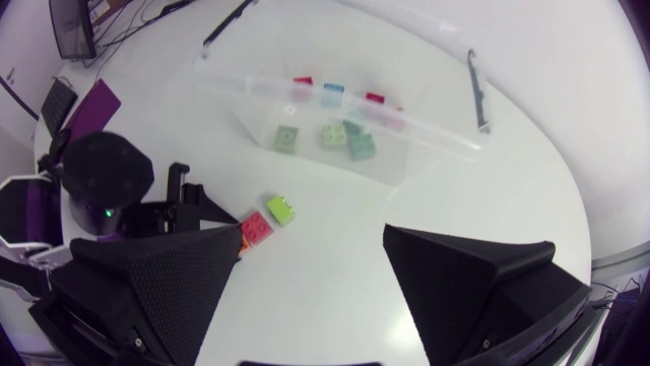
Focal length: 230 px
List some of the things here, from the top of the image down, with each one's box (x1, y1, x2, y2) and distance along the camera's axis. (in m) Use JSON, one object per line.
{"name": "clear plastic box", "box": [194, 0, 493, 185], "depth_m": 0.347}
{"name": "teal toy block", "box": [342, 120, 363, 136], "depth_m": 0.206}
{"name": "teal toy block", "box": [322, 125, 347, 149], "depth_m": 0.235}
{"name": "teal toy block", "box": [273, 126, 299, 155], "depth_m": 0.288}
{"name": "teal toy block", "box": [348, 134, 376, 161], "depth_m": 0.237}
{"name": "lime green toy block", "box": [266, 196, 295, 226], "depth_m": 0.278}
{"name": "red toy block", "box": [242, 211, 273, 245], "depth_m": 0.279}

